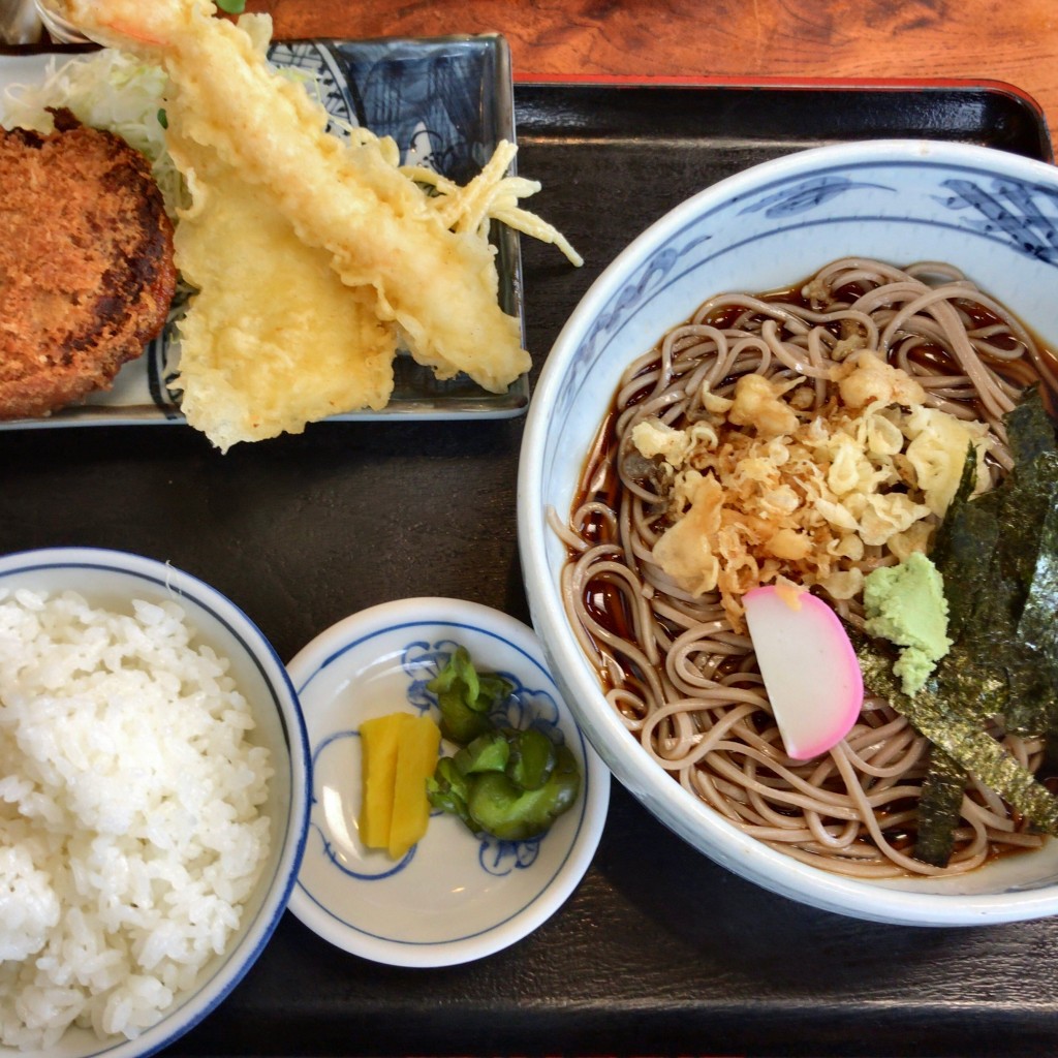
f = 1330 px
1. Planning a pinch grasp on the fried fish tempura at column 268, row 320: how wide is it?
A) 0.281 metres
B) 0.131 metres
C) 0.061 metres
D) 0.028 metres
C) 0.061 metres
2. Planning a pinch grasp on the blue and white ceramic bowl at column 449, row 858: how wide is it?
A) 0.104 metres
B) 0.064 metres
A) 0.104 metres
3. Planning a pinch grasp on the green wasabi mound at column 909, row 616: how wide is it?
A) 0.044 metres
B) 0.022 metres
B) 0.022 metres
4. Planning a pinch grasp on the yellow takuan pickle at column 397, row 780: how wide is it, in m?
0.018 metres.
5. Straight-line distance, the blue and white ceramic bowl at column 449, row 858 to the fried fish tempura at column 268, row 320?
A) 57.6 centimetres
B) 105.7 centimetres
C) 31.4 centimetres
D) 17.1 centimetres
D) 17.1 centimetres
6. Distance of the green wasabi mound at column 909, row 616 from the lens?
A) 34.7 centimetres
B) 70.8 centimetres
A) 34.7 centimetres
